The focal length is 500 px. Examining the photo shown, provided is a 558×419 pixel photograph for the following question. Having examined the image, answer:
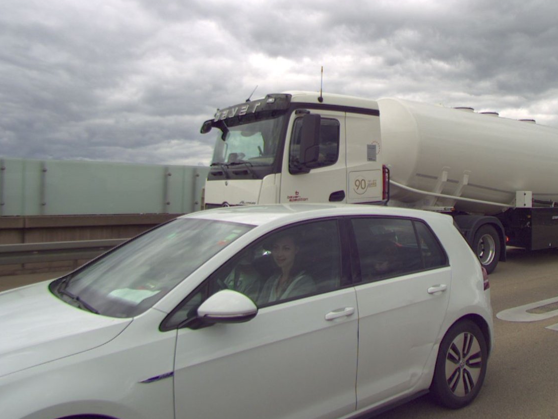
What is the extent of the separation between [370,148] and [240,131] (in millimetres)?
2304

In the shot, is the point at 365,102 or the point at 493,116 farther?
the point at 493,116

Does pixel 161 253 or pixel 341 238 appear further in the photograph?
pixel 161 253

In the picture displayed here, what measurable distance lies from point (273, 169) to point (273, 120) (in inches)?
91.3

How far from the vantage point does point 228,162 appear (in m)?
8.36

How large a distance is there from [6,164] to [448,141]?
8008mm

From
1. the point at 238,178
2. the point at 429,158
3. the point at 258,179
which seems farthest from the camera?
the point at 429,158

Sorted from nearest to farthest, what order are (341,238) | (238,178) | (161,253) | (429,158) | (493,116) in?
(341,238)
(161,253)
(238,178)
(429,158)
(493,116)

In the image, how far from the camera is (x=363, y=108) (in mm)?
7778

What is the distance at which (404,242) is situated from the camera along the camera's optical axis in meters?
4.64

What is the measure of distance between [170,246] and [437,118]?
678cm

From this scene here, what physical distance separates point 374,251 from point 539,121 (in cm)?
1014

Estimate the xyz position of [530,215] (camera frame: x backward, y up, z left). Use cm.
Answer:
(-1067, -14, -563)

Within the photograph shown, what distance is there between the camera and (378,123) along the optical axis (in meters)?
7.95

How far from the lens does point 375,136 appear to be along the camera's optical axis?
7924 millimetres

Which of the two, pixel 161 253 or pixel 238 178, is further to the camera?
pixel 238 178

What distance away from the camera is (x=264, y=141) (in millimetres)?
9696

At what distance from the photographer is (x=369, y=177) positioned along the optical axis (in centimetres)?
787

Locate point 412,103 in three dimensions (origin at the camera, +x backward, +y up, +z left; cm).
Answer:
(-913, 191, -251)

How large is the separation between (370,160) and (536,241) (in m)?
5.23

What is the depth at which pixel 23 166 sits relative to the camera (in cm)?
959

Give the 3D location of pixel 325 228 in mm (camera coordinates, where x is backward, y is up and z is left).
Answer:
(-3084, -113, -292)

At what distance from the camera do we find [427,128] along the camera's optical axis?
8.92m
